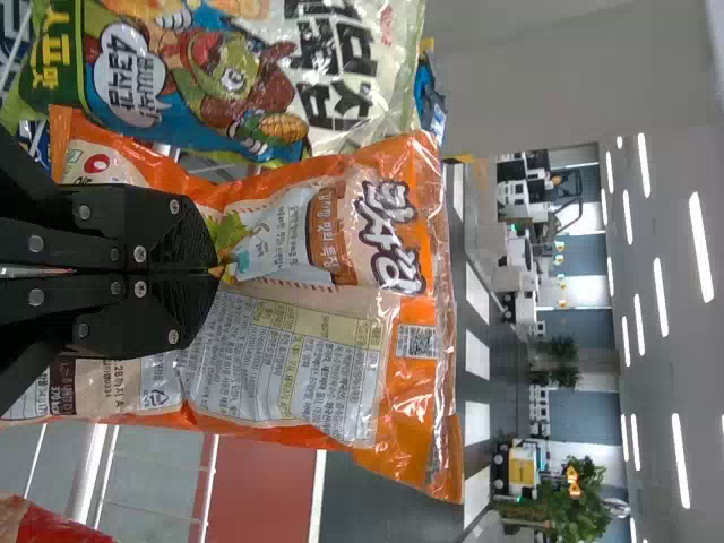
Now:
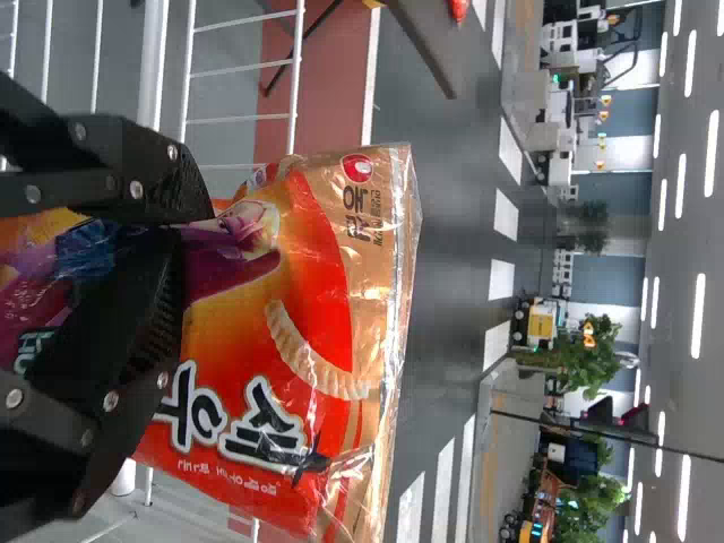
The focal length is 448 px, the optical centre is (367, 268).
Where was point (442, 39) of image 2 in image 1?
hidden
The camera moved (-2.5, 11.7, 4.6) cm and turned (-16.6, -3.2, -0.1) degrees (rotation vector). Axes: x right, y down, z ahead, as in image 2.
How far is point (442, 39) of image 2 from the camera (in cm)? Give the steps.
In image 1: hidden, so can't triangulate
Depth ≈ 125.2 cm
